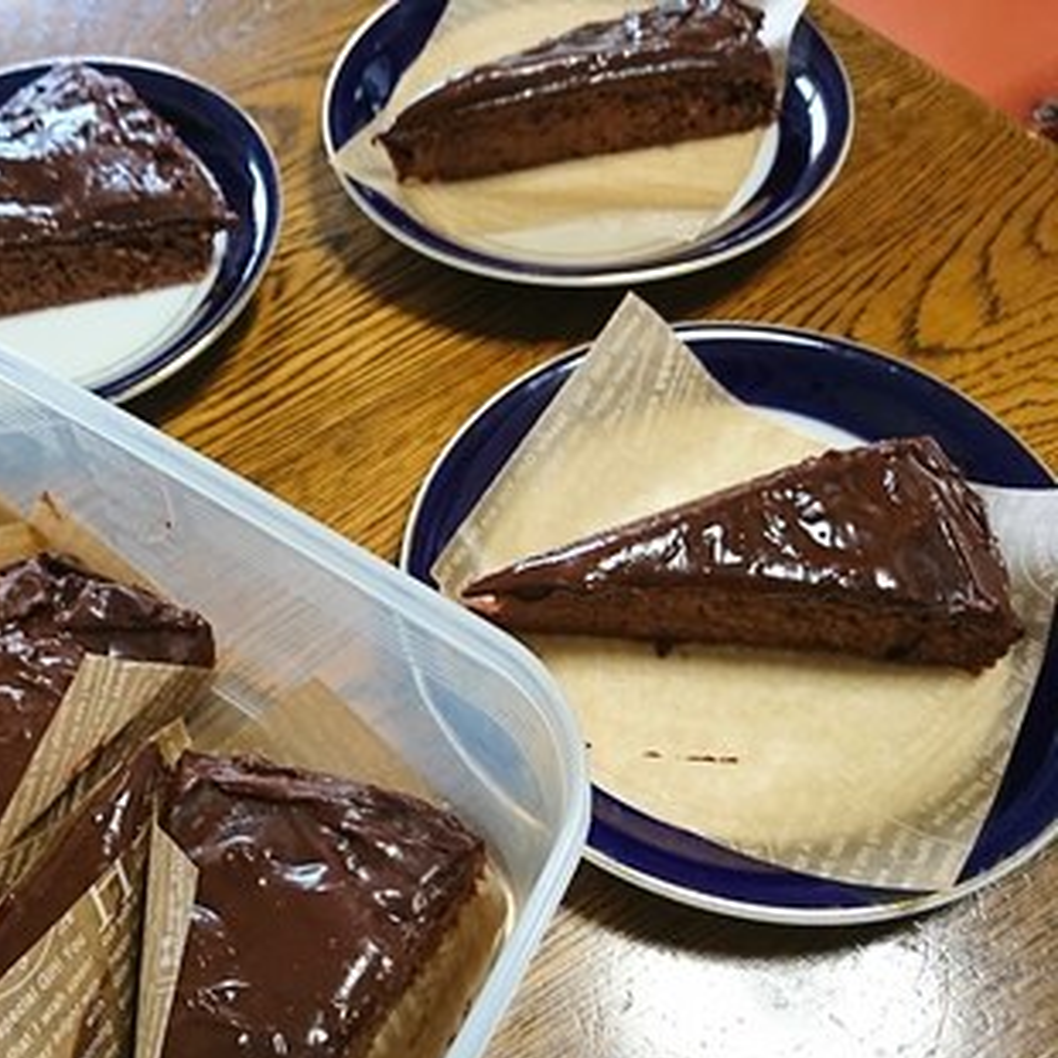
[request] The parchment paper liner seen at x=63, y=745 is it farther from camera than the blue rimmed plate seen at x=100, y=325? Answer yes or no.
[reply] No
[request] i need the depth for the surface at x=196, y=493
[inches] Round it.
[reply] 18 inches
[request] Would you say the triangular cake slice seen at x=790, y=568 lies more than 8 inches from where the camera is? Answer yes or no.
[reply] Yes
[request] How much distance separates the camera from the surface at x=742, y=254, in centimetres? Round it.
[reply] 59 centimetres
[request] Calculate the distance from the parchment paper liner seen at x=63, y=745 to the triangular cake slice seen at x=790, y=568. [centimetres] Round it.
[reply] 18 centimetres
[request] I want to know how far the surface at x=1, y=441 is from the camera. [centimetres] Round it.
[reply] 49 centimetres
